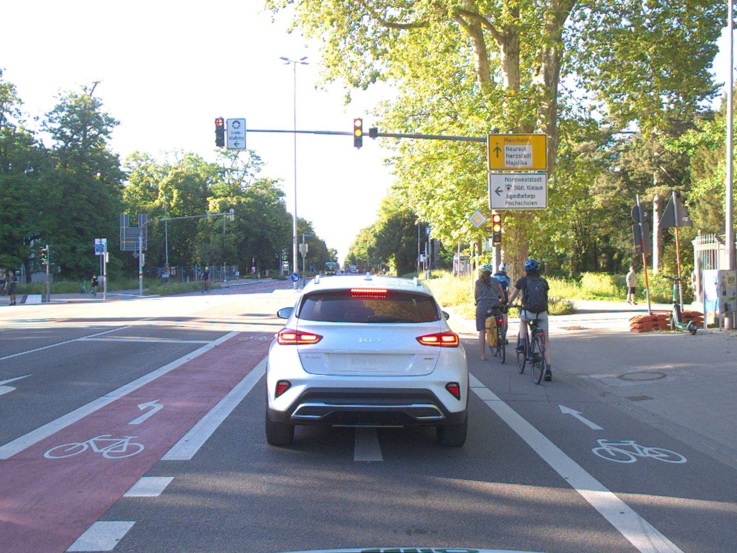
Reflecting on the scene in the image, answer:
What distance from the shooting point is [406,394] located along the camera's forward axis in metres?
6.07

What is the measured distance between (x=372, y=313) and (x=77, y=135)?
200 ft

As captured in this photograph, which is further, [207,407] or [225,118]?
[225,118]

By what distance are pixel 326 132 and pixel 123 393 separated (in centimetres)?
1434

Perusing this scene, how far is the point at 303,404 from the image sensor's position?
607cm

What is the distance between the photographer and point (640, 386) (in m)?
10.1

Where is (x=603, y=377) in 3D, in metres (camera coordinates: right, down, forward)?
(3.57, 1.46, 11.23)

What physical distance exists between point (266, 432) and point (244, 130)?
17.5 meters

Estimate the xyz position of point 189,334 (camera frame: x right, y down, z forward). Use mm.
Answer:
(-4280, 1327, 17834)

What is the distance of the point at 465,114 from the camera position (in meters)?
24.1

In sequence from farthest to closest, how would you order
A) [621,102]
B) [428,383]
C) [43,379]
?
[621,102]
[43,379]
[428,383]

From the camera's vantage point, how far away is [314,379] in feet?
20.0

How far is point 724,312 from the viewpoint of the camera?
628 inches

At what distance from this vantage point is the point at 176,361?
41.9 ft

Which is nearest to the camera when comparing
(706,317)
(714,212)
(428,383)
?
(428,383)

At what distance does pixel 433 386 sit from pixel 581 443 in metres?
1.82

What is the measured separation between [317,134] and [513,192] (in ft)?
20.2

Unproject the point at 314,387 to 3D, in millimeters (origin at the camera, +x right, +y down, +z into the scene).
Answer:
(-445, 869, 6134)

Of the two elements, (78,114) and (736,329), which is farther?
(78,114)

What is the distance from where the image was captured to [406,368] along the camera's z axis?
598cm

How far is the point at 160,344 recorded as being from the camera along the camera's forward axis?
617 inches

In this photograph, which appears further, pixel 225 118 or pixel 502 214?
pixel 502 214

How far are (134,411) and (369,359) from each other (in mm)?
3501
